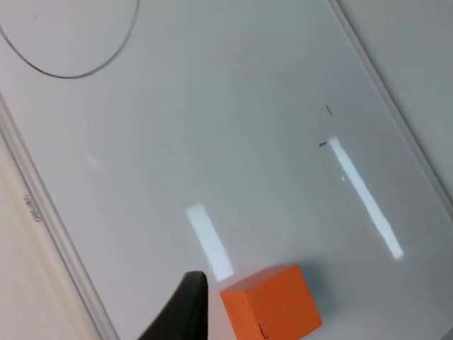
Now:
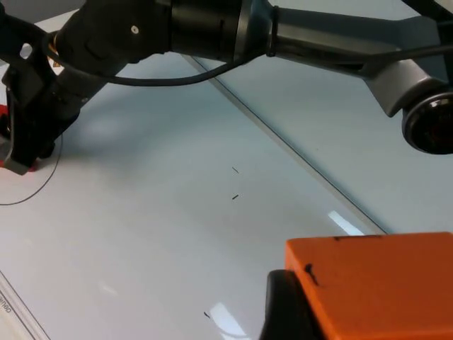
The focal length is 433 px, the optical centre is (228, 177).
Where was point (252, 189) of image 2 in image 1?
[341, 139]
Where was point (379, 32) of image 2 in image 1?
moved
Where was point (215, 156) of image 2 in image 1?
[309, 85]
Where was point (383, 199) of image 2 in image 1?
out of view
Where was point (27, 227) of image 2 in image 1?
[76, 114]
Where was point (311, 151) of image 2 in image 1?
[410, 110]
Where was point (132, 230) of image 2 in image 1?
[201, 153]
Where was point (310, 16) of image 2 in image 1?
moved
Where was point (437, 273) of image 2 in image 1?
moved
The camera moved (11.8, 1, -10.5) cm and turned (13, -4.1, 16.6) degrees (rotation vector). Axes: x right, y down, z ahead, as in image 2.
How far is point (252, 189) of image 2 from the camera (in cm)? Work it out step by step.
In image 1: (341, 139)
Lens distortion: small
Corrected for the turn = (341, 139) rotated by (-13, 4.1, -16.6) degrees = (372, 201)
Shift in x = 372 - 252 = 120 px
Pixels from centre = 372 - 228 = 144 px
Depth = (focal length × move right - pixels from centre × move ahead) / shift = (433 × 11.8 - 144 × (-10.5)) / 120 = (5109.4 - (-1512)) / 120 = 6621.4 / 120 = 55.2 cm
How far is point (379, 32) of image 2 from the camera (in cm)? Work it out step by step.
In image 1: it moved, so can't triangulate
Depth ≈ 33.4 cm
